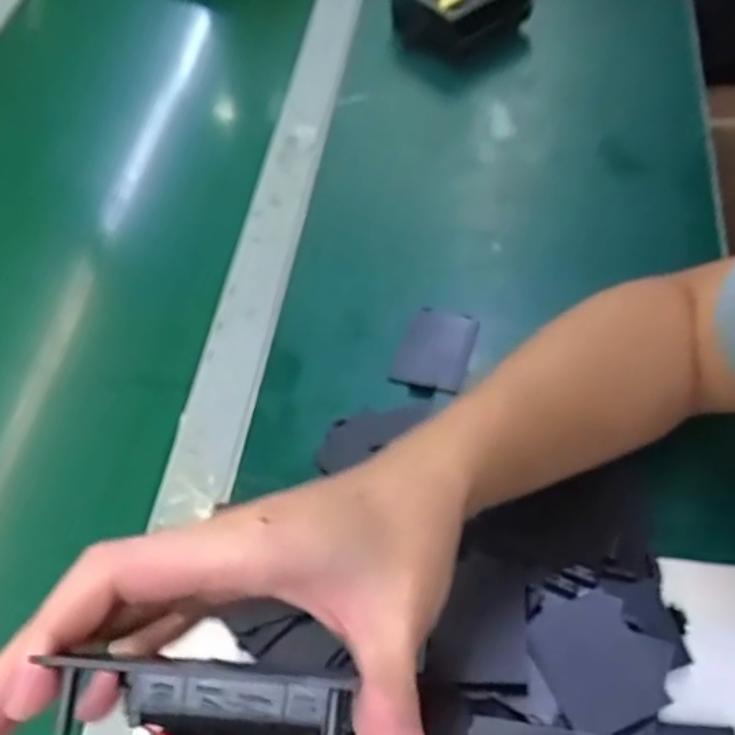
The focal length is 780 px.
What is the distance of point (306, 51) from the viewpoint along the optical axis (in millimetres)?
923

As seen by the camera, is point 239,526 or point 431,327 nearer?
point 239,526

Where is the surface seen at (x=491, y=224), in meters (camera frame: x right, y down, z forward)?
(0.088, -0.101, 0.562)

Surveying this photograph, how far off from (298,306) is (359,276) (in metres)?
0.047

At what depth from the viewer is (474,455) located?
11.08 inches

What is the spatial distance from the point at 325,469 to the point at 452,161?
270 millimetres

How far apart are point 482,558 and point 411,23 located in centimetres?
51.7

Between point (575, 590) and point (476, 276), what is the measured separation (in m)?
0.240

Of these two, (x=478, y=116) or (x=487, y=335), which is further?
(x=478, y=116)

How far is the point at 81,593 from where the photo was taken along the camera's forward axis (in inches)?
8.04

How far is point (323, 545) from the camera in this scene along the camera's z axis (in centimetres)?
22.4

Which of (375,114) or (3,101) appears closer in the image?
(375,114)

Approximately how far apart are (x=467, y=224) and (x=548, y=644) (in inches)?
12.05

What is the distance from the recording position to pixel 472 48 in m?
0.704

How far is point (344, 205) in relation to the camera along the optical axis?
22.57 inches

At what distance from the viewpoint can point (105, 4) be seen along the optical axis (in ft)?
4.406

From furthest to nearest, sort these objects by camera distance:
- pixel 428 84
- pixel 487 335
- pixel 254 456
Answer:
pixel 428 84, pixel 487 335, pixel 254 456

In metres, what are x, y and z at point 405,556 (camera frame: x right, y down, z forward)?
(0.011, 0.058, 0.234)

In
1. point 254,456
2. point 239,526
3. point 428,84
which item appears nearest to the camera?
point 239,526

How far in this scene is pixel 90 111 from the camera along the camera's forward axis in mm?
1496

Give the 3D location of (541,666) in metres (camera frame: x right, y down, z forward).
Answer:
(0.082, 0.140, 0.354)

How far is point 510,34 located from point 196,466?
0.482 meters

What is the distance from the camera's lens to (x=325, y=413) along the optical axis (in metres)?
0.485
